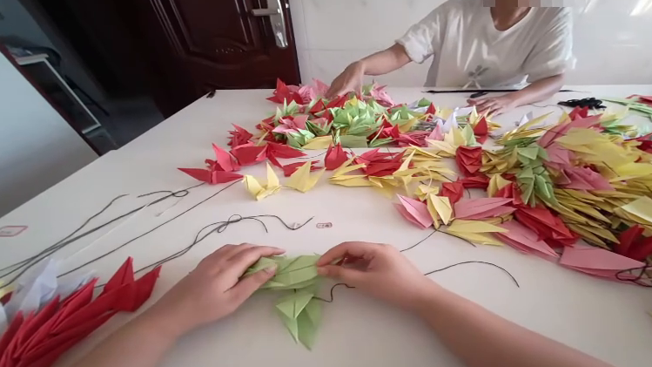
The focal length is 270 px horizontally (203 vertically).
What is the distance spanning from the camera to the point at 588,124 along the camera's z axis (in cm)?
40.0

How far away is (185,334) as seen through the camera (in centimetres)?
23.5

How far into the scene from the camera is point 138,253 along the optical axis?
0.36 m

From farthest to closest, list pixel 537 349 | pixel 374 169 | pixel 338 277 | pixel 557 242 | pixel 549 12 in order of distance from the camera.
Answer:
pixel 549 12
pixel 374 169
pixel 557 242
pixel 338 277
pixel 537 349

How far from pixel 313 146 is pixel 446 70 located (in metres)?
0.73

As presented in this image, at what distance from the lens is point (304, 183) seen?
0.46m

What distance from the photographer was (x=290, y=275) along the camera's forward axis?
28.5 cm

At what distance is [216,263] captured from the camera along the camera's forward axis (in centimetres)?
27.8

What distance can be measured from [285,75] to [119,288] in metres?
1.82

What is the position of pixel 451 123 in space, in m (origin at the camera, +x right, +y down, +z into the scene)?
(0.275, -0.172, 0.592)

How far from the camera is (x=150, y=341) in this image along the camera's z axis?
0.759ft

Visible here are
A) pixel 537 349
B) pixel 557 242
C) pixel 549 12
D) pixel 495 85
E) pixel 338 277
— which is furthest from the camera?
pixel 495 85

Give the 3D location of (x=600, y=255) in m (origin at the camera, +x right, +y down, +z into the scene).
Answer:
(0.313, 0.108, 0.279)

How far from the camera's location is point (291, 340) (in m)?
0.24

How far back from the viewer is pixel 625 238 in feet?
0.93

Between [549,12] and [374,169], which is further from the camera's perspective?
[549,12]

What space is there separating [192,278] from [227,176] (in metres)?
0.27

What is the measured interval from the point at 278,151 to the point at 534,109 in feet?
2.46

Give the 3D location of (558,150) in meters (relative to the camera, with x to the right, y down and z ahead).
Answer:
(0.352, -0.067, 0.394)

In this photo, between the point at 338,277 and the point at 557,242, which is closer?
the point at 338,277

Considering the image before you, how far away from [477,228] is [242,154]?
0.43 meters

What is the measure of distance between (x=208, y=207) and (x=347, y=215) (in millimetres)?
218
